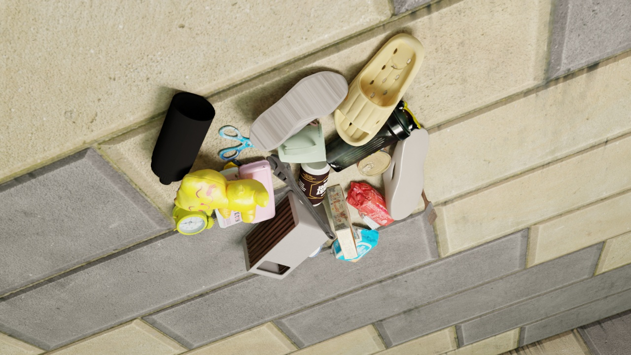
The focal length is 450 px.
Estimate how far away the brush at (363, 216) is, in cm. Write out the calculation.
Edges: (347, 200), (379, 226)
True size parallel to the image plane ≈ 12.0 cm
Size in pixels = √((379 - 347)² + (226 - 200)²) = 41 px
Distance from the camera = focal length · true size / size in pixels = 450 · 12.0 / 41 = 131.7 cm
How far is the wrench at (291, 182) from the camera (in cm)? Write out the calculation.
Edges: (267, 156), (335, 236)
True size parallel to the image plane ≈ 25.6 cm
Size in pixels = √((335 - 267)² + (236 - 156)²) = 105 px
Distance from the camera = focal length · true size / size in pixels = 450 · 25.6 / 105 = 109.7 cm
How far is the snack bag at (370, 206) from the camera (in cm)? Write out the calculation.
Edges: (350, 182), (393, 221)
True size parallel to the image plane ≈ 15.9 cm
Size in pixels = √((393 - 350)² + (221 - 182)²) = 58 px
Distance from the camera = focal length · true size / size in pixels = 450 · 15.9 / 58 = 123.4 cm
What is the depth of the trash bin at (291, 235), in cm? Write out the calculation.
Edges: (247, 269), (310, 213)
True size parallel to the image plane ≈ 22.8 cm
Size in pixels = √((310 - 247)² + (269 - 213)²) = 84 px
Distance from the camera = focal length · true size / size in pixels = 450 · 22.8 / 84 = 122.1 cm
